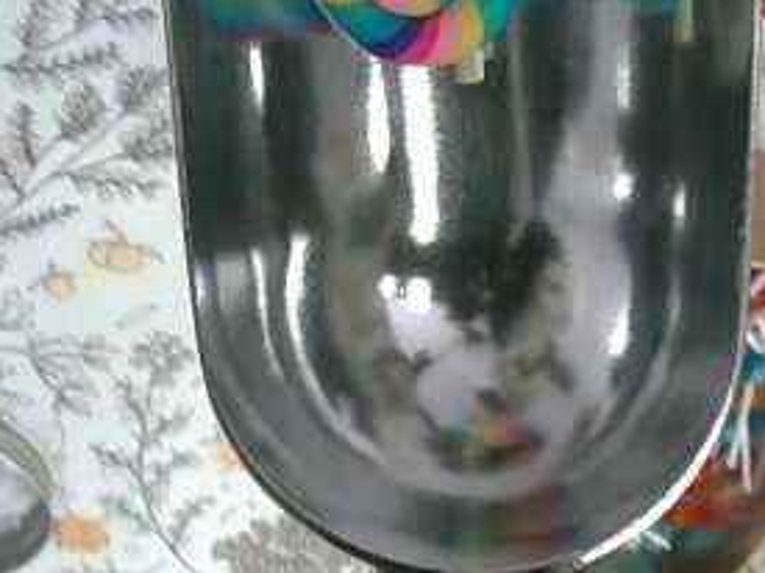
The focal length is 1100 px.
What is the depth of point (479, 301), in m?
0.120
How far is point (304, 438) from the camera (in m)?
0.117
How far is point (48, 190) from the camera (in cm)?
27.6
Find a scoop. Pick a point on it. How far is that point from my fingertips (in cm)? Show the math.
Where the fingertips would meet: at (474, 551), depth: about 14.9 cm
Scoop: at (468, 293), depth: about 12.0 cm
Forward = object depth - fingertip depth = 12.0 - 14.9 = -2.9 cm
Right of the fingertips: about 0.0 cm
Down from the fingertips: about -3.2 cm
Straight-line distance = sqrt(forward^2 + right^2 + down^2) = sqrt((-2.9)^2 + 0.0^2 + (-3.2)^2) = 4.3 cm
